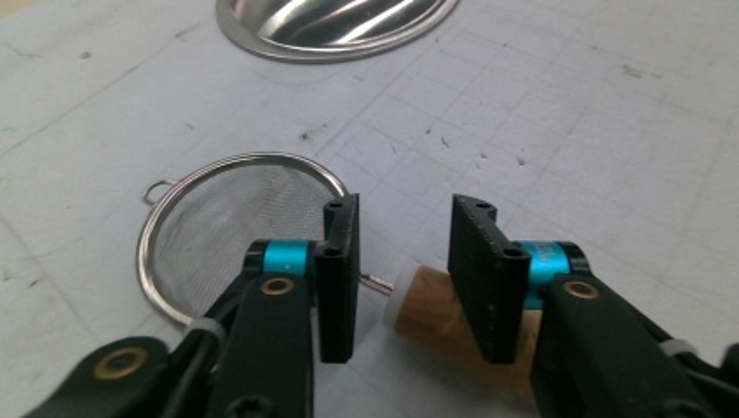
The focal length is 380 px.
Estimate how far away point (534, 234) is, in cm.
13.0
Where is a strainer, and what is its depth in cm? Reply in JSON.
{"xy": [255, 195], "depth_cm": 14.8}
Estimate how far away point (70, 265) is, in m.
0.139
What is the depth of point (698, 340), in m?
0.108
